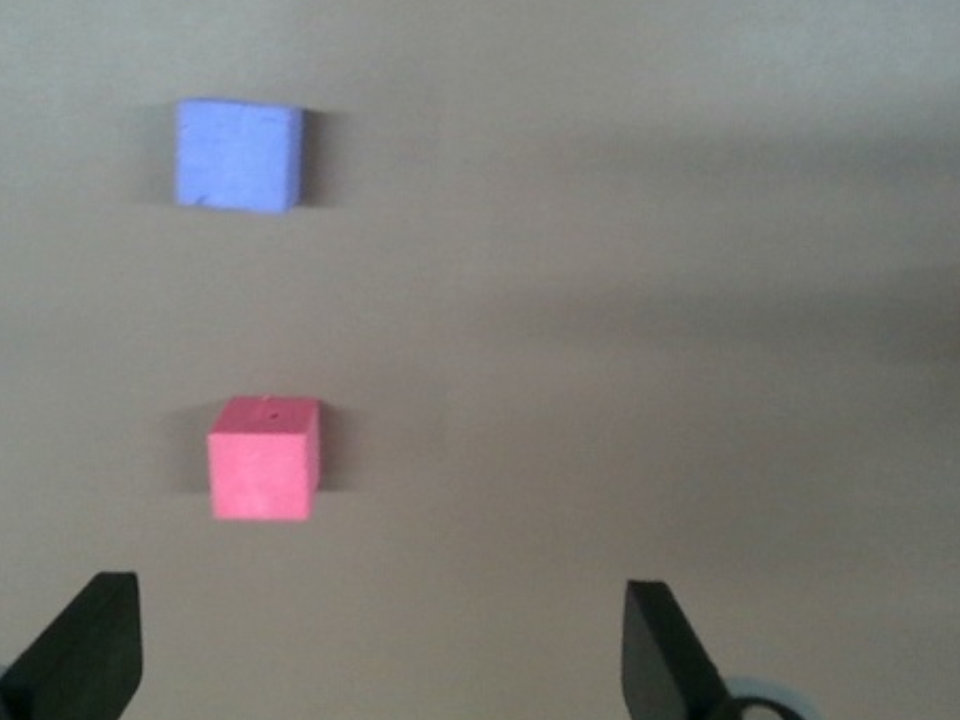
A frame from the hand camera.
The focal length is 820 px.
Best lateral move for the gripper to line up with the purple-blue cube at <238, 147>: left.
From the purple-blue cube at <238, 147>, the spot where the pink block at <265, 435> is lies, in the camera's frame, 0.6 centimetres right, 16.8 centimetres down and 4.7 centimetres forward.
